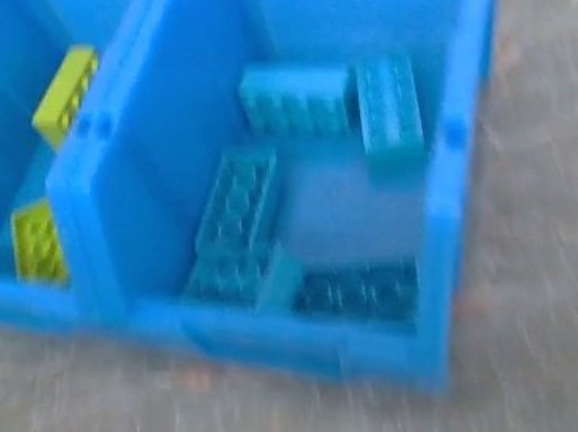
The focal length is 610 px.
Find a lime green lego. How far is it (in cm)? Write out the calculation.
Location: (57, 110)
Edge pixels: (43, 139), (89, 48)
Apparent size = sqrt((89 - 43)**2 + (139 - 48)**2) = 102 px
Physical size ~ 7.0 cm
Depth = focal length * physical size / apparent size = 610 * 7.0 / 102 = 41.9 cm
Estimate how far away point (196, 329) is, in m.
0.269
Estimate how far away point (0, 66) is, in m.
0.386
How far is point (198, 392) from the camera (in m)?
0.316
